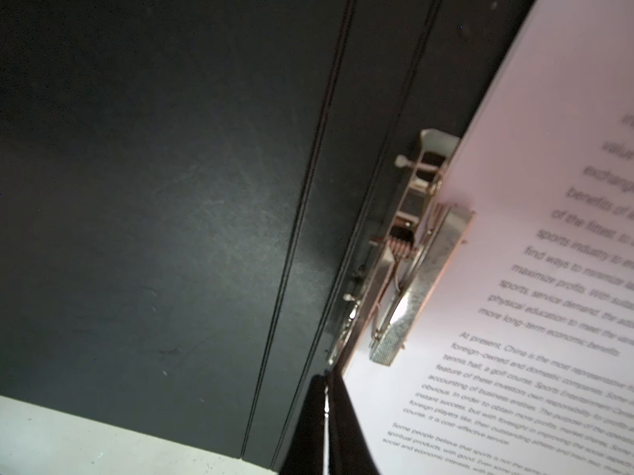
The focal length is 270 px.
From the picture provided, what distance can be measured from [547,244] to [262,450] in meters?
0.185

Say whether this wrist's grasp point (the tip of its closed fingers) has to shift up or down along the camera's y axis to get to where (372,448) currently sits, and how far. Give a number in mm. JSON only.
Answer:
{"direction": "down", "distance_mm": 64}

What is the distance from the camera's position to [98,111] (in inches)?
3.32

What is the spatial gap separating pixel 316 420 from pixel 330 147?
0.072 meters

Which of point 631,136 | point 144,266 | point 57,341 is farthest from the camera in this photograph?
point 57,341

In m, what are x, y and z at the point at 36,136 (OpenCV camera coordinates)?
(-0.092, -0.031, 0.091)

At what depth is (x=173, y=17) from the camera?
0.071m

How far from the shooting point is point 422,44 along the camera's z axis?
66 mm

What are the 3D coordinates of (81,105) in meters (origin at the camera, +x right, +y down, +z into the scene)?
(-0.072, -0.038, 0.084)

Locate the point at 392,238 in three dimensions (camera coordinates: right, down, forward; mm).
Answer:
(26, 0, 89)

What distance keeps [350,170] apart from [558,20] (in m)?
0.059

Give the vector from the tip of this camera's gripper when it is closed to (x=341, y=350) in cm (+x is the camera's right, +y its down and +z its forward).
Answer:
(0.9, -0.3, 2.3)

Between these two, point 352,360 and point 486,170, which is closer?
point 486,170

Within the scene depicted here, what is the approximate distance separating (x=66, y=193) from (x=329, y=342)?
114 millimetres

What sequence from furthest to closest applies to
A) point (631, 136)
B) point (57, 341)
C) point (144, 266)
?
point (57, 341) > point (144, 266) > point (631, 136)

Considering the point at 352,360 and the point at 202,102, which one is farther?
the point at 352,360

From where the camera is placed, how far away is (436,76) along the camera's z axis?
2.69 inches

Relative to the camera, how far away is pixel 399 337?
10.7cm

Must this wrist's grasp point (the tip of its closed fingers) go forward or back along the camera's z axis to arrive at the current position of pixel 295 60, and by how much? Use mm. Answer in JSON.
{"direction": "back", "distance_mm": 23}

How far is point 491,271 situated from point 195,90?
0.110 meters

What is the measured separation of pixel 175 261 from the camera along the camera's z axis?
0.353 feet

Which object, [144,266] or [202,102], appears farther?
[144,266]

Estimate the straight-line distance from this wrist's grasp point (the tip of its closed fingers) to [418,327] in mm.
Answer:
44

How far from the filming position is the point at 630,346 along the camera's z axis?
0.099 metres

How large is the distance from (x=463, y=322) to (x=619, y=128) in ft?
0.237

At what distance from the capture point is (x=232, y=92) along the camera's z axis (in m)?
0.077

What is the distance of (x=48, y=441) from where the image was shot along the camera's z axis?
203 mm
